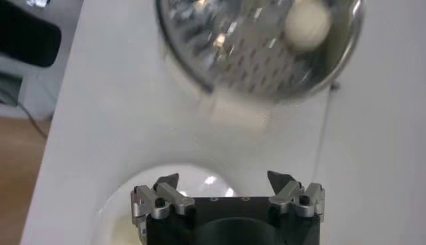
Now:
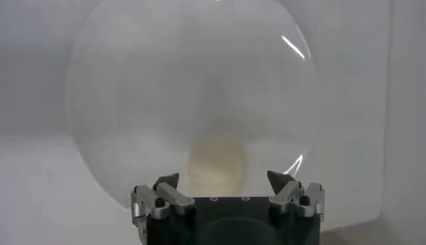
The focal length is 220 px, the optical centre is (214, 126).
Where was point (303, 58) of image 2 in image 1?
hidden
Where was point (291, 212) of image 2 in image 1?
on the gripper
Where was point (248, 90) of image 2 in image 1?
hidden
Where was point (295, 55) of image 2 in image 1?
hidden
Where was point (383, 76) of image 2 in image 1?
hidden
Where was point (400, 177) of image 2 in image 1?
out of view
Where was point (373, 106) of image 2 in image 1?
out of view
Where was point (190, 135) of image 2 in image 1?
out of view
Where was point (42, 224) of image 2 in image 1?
out of view
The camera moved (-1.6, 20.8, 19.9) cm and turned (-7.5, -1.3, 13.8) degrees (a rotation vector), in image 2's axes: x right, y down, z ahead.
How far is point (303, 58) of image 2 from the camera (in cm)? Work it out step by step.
Same point in image 1: hidden, so can't triangulate
Depth by eye ≈ 31.4 cm
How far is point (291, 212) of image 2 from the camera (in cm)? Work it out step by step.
Same point in image 1: it moves with the camera, so can't triangulate
Depth by eye ≈ 15.3 cm
